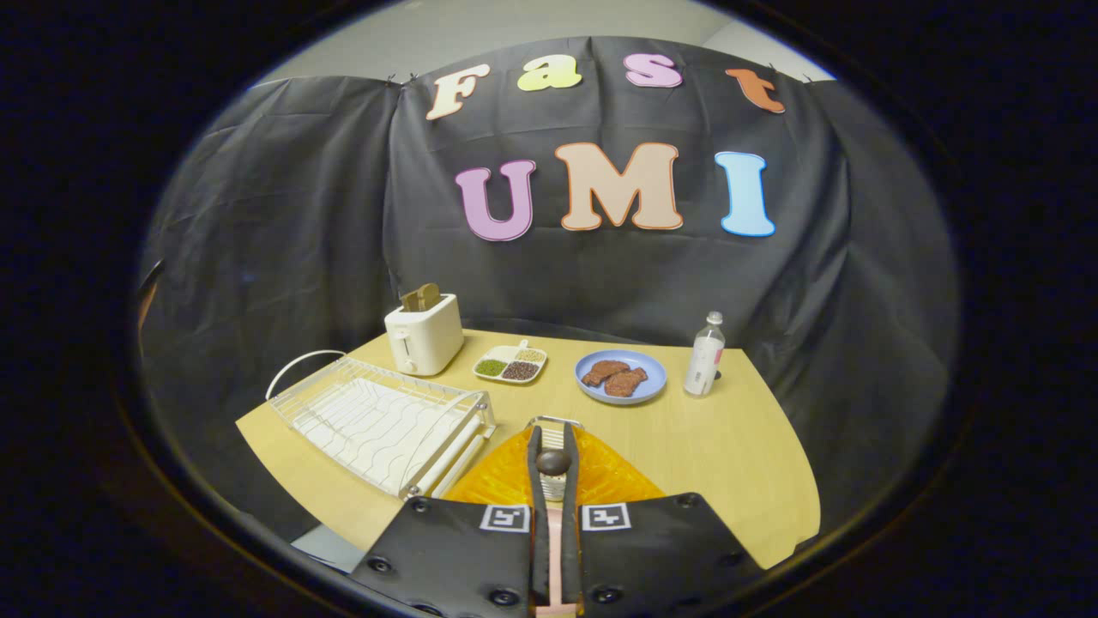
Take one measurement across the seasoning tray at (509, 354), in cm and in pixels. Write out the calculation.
True span ≈ 17.6 cm
Opposite edges: (477, 361), (546, 361)
Span in pixels = 546 - 477 = 69 px
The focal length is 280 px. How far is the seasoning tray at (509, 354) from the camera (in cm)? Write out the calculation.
Distance from the camera = focal length * true span / span in pixels = 280 * 17.6 / 69 = 71.4 cm
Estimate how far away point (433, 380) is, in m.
0.62
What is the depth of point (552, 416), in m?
0.49
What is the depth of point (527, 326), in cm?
96.7
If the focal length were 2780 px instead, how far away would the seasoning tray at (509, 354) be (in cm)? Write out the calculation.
Distance from the camera = focal length * true span / span in pixels = 2780 * 17.6 / 69 = 709.1 cm
